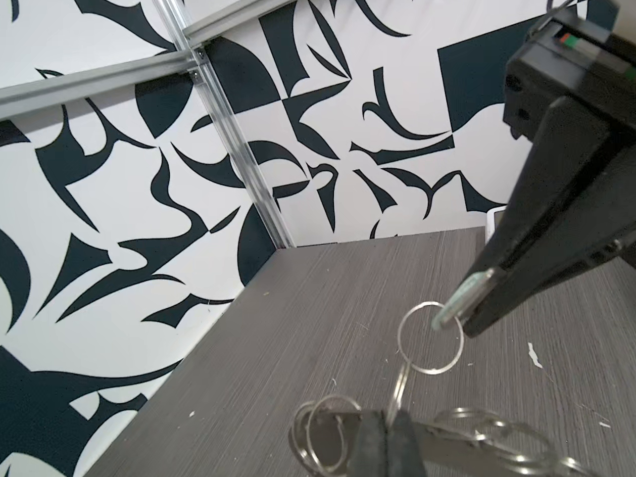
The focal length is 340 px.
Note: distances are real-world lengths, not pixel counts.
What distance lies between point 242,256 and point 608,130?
77.8 cm

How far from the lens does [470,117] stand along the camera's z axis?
1.867 feet

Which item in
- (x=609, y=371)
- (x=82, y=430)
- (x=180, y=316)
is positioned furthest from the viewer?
(x=180, y=316)

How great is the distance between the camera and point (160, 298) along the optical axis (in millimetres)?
662

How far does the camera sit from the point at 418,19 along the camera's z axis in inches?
21.08

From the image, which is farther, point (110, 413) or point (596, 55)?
point (110, 413)

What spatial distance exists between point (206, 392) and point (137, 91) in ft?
1.611

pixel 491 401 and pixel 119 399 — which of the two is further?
pixel 119 399

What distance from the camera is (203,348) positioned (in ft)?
2.116

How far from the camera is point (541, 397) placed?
30.7 centimetres

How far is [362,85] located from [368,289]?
1.163 feet

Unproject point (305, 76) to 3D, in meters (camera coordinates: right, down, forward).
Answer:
(-0.016, -0.294, 0.675)

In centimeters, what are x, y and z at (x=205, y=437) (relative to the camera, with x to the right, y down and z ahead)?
(-13.6, 23.7, 46.7)

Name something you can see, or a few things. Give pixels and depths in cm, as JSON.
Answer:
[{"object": "keys", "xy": [462, 296], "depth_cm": 11.1}]

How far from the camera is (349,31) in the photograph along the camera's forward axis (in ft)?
1.952

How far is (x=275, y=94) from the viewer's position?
0.726 metres

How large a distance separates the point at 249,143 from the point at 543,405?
2.406ft

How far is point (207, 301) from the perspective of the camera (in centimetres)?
73.6
